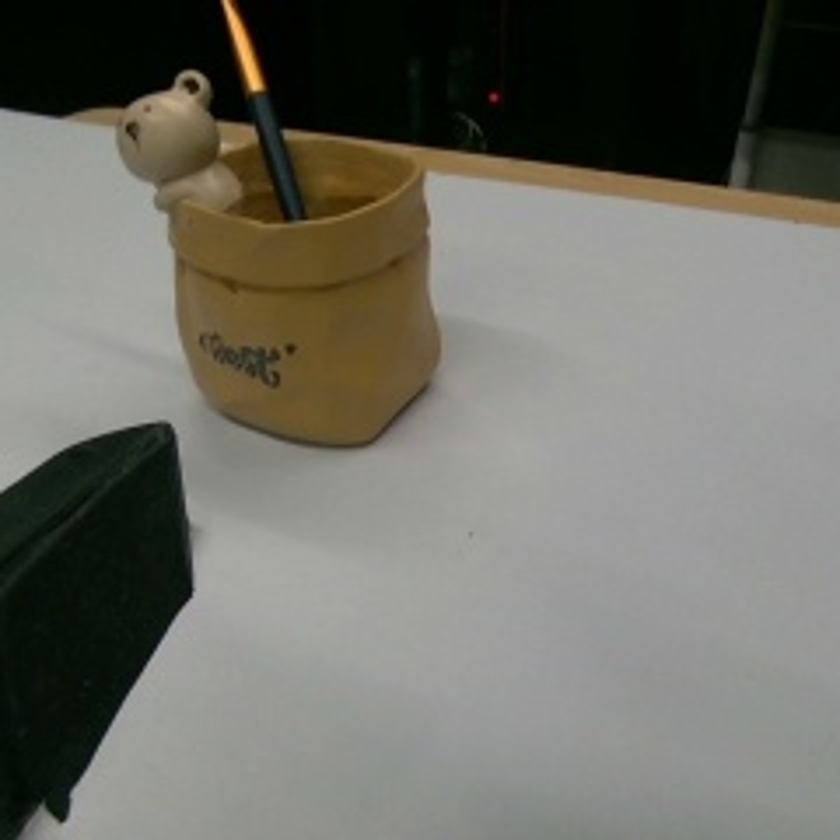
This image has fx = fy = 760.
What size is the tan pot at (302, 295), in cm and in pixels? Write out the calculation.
Physical size ~ 10.2 cm
Edge pixels: (292, 141), (318, 441)
Apparent size = sqrt((318 - 292)**2 + (441 - 141)**2) = 301 px
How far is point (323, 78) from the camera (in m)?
1.450
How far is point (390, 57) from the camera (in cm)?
147.0
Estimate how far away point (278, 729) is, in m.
0.166
